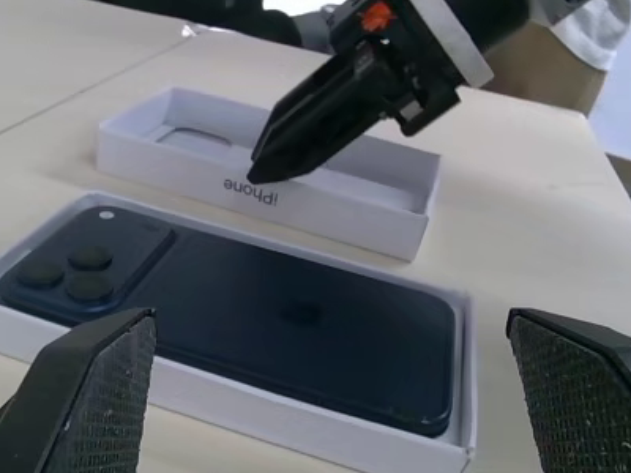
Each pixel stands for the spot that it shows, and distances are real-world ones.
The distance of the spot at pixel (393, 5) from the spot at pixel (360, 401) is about 16.1cm.
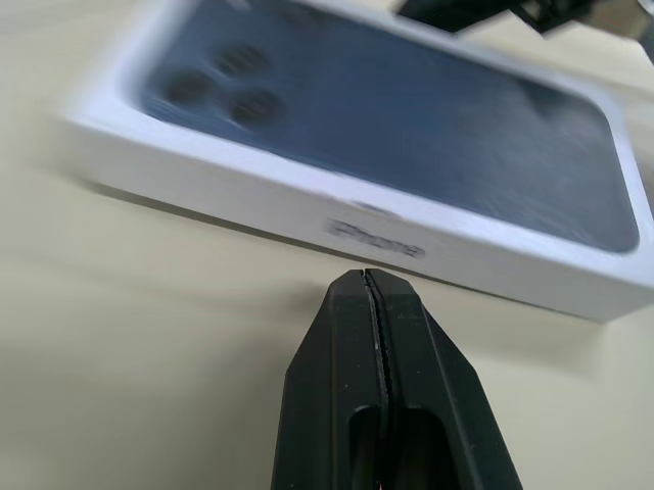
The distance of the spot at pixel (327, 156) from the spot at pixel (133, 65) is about 5.6cm.
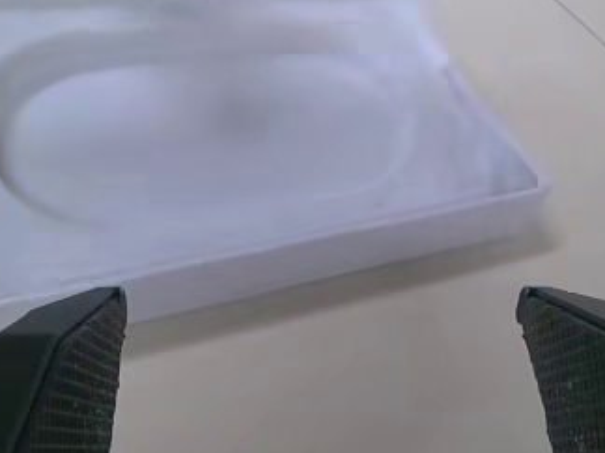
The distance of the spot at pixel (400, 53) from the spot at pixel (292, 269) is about 11.8cm.
